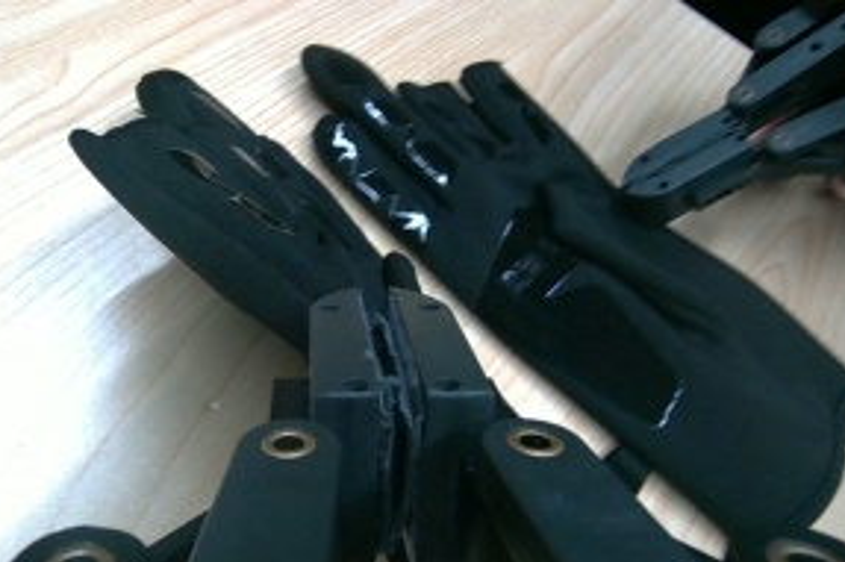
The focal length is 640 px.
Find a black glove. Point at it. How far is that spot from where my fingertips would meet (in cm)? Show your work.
Where the fingertips would meet: pixel (387, 364), depth ≈ 11.2 cm
Black glove: pixel (649, 331), depth ≈ 20.2 cm
Ahead = object depth - fingertip depth = 20.2 - 11.2 = 9.0 cm
Right of the fingertips ≈ 9.1 cm
Down from the fingertips ≈ -0.9 cm
Straight-line distance = sqrt(ahead^2 + right^2 + down^2) = sqrt(9.0^2 + 9.1^2 + (-0.9)^2) = 12.8 cm
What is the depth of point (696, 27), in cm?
33.9
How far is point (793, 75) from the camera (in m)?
0.209
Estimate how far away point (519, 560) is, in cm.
6.5
